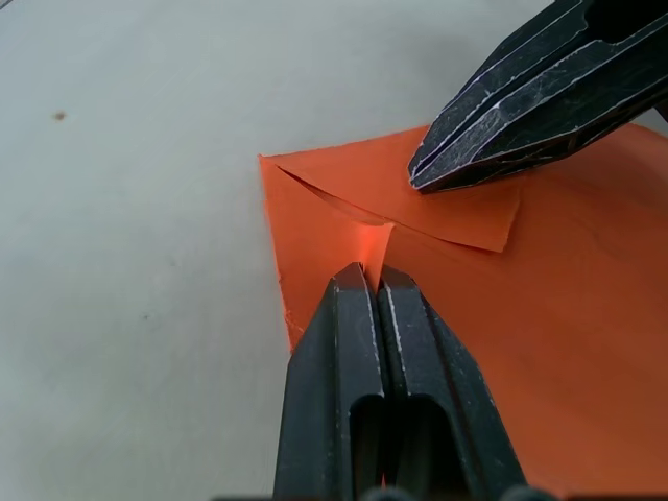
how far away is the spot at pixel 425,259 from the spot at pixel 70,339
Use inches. 3.7
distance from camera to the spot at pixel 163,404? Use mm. 93
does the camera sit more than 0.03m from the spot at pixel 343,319 Yes.
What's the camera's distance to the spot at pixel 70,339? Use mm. 101
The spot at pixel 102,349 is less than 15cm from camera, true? Yes.
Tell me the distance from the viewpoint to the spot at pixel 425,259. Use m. 0.114
